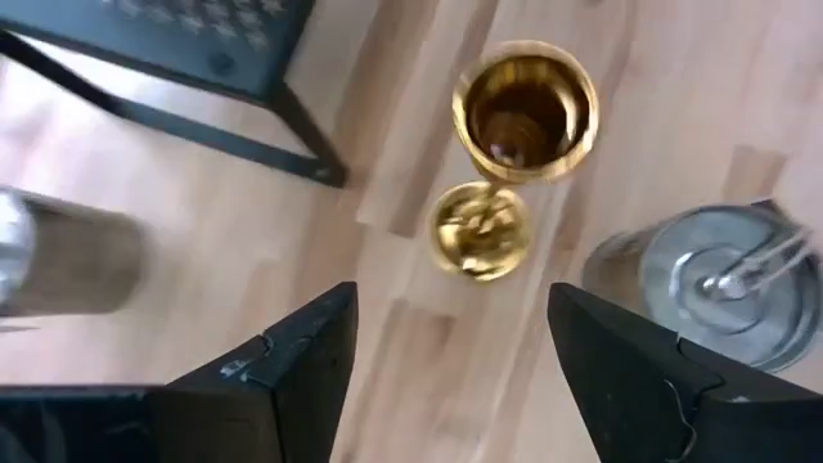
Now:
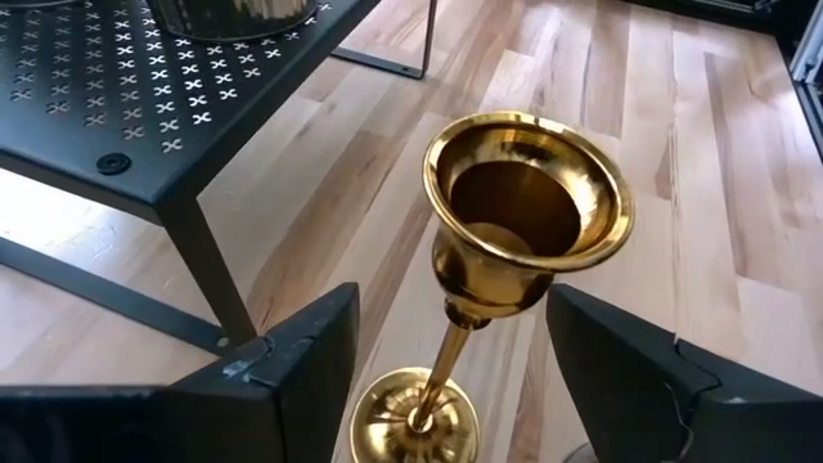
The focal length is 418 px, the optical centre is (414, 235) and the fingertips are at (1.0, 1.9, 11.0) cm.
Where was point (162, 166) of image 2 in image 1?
[256, 60]
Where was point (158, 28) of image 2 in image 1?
out of view
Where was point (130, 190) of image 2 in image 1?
[238, 87]
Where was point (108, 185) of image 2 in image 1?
[225, 87]
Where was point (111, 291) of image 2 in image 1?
[231, 141]
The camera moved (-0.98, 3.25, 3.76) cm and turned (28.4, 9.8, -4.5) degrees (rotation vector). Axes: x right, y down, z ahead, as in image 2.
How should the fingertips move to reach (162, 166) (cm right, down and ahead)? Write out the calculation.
Same point in image 1: (256, 60)
Lens distortion: small
With the camera's turn undone = (256, 60) rotated by (-28.4, -9.8, 4.5) degrees = (191, 258)
Parallax in y = 258 - 166 = 92 px
Pixels from centre = 258 - 235 = 23 px
Depth = (focal length * move down - pixels from centre * move ahead) / parallax = (418 * 3.25 - 23 * 3.76) / 92 = (1358.5 - 86.48) / 92 = 1272.02 / 92 = 13.8 cm
Right of the camera = (x - centre x) * depth / focal length = (162 - 414) * 13.8 / 418 = -8.3 cm
Down from the camera = (y - centre y) * depth / focal length = (166 - 235) * 13.8 / 418 = -2.3 cm
Offset = (right, down, depth) - fingertips = (-8.3, -2.3, 13.8) - (1.0, 1.9, 11.0) = (-9.3, -4.2, 2.8) cm
Between the fingers? no
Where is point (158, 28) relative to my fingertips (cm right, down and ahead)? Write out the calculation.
Same point in image 1: out of view, so can't triangulate
Depth by eye ~ 18.8 cm
Right of the camera ~ -11.7 cm
Down from the camera ~ -9.4 cm
Offset = (right, down, depth) - fingertips = (-11.7, -9.4, 18.8) - (1.0, 1.9, 11.0) = (-12.7, -11.3, 7.8) cm
Between the fingers? no
